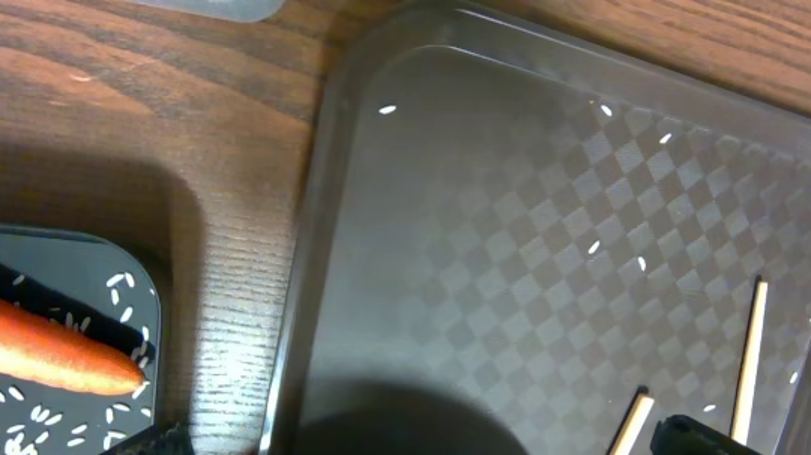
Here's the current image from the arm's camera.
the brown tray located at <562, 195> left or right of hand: Right
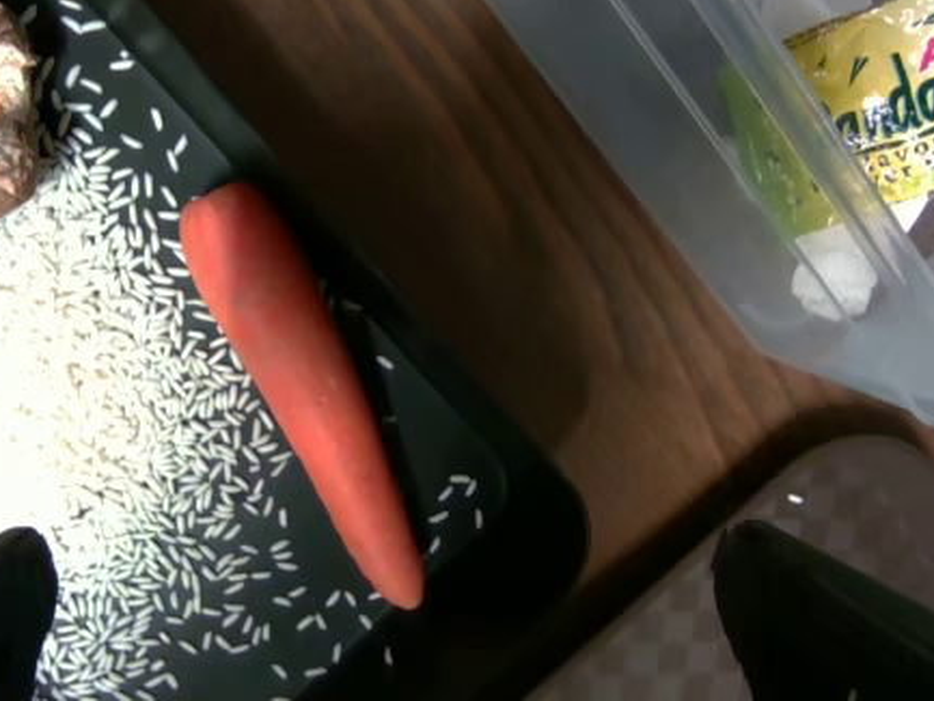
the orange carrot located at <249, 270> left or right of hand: Left
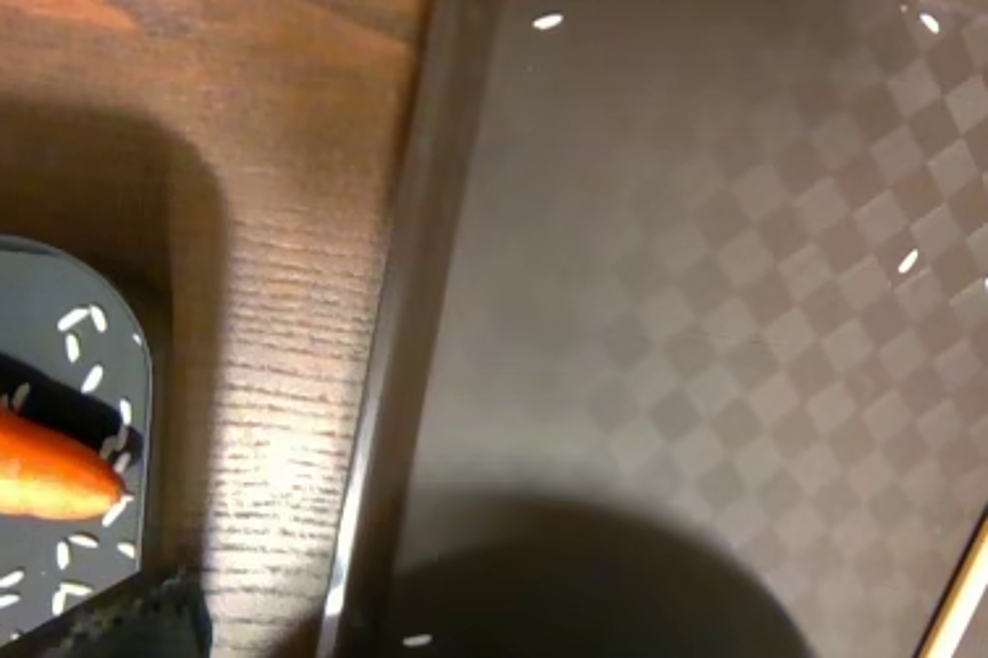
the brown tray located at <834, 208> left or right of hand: Right
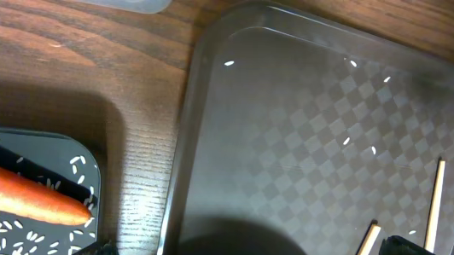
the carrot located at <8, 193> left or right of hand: Left
